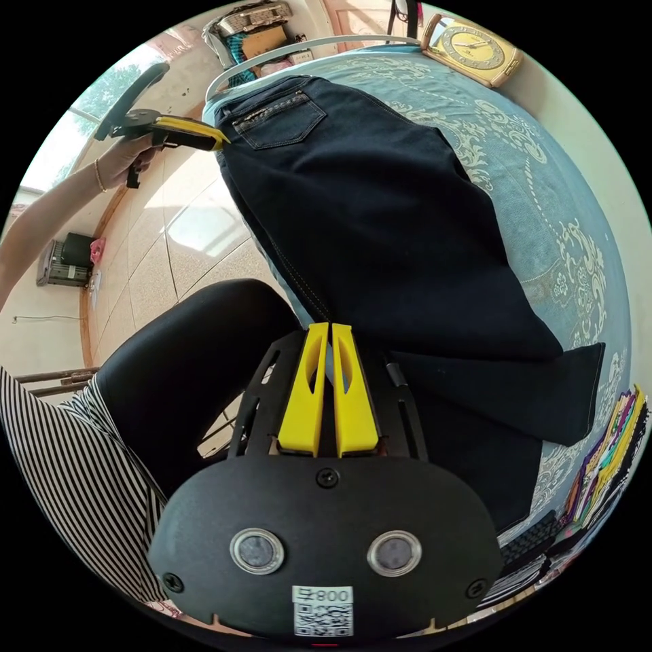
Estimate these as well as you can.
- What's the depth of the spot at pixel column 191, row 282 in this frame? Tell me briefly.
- Approximately 36.1 in.
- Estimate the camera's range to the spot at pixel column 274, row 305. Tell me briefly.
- Maybe 9.2 in.
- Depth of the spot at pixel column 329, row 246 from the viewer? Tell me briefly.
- Somewhere near 8.2 in.
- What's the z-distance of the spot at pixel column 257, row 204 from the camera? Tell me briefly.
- I'd estimate 8.6 in.
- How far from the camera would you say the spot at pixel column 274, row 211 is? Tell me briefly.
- It's 8.5 in away.
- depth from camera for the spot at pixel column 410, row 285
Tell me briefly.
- Looks like 7.7 in.
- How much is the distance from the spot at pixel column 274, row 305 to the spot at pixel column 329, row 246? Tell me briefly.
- I get 3.8 in.
